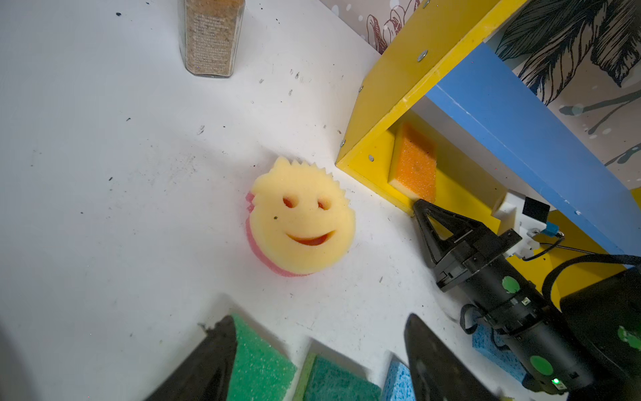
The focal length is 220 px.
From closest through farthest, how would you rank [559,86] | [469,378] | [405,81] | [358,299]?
[469,378], [405,81], [358,299], [559,86]

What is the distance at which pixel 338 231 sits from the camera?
0.710 feet

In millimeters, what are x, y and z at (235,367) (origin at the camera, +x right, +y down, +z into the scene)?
(-58, 112, 157)

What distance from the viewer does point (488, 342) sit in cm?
29.0

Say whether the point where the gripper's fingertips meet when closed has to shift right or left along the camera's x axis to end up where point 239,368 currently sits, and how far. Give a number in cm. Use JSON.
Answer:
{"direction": "left", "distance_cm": 5.5}

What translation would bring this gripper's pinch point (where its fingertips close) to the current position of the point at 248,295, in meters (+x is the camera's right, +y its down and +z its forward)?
(-0.060, 0.030, 0.102)

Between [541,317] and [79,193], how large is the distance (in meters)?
0.405

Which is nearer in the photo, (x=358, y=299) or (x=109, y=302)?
(x=109, y=302)

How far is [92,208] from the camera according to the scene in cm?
16.9

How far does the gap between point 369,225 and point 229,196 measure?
17.0 centimetres

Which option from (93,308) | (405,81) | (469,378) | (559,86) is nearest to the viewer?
(469,378)

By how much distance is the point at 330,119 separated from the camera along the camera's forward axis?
32.6 cm

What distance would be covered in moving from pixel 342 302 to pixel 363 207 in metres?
0.112

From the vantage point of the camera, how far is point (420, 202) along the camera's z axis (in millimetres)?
307

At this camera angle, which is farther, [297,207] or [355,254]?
[355,254]

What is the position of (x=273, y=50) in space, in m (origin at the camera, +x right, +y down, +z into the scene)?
(-0.065, -0.195, 0.324)

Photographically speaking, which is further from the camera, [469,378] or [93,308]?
[93,308]

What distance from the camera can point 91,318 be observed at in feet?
0.486

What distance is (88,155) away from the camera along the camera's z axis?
7.07 inches

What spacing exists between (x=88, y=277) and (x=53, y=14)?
0.753ft

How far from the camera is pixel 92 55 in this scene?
0.681 feet

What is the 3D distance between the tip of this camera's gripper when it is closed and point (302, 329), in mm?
129

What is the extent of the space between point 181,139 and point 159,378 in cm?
18.1

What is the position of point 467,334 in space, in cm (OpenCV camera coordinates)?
(19.6, 17.2, 29.7)

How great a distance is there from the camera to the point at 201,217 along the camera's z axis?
7.92 inches

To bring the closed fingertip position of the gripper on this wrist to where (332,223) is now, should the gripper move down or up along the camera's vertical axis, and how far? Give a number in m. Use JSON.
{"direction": "up", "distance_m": 0.026}

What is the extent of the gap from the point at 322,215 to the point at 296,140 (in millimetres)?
110
